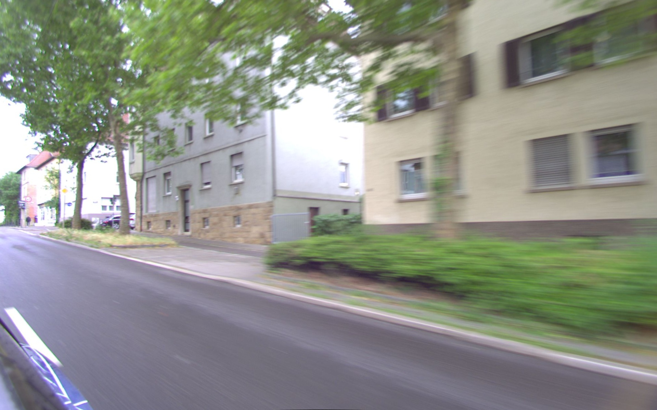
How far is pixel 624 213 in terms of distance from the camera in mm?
8243

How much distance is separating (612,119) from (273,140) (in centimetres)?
1321

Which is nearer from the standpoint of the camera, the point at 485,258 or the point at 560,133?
the point at 485,258

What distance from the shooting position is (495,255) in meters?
4.67

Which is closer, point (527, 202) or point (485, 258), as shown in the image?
point (485, 258)

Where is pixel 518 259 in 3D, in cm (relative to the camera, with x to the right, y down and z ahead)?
(242, 68, 424)

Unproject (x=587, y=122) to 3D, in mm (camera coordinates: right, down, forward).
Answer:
(6751, -2036, 8729)

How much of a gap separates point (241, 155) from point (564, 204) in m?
15.0

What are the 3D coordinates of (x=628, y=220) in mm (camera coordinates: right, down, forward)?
(7275, 387, 8154)

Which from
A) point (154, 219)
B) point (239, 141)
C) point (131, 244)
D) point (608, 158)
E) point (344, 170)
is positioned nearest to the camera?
point (608, 158)

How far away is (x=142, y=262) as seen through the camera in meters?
10.0

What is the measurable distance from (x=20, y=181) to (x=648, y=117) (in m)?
95.1

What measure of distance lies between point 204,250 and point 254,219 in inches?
135

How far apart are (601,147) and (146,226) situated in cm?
2778

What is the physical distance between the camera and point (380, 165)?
1277 cm

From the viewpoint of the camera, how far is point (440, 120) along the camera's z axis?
587cm

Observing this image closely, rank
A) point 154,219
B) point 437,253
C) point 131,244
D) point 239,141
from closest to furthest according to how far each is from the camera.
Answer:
point 437,253 → point 131,244 → point 239,141 → point 154,219

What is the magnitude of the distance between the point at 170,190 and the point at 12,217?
7817cm

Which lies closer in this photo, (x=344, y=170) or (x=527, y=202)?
(x=527, y=202)

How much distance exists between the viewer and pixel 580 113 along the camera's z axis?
8.87 metres

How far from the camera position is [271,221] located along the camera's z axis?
16964mm

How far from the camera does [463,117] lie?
5.79m

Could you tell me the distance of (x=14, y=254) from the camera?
12485 mm
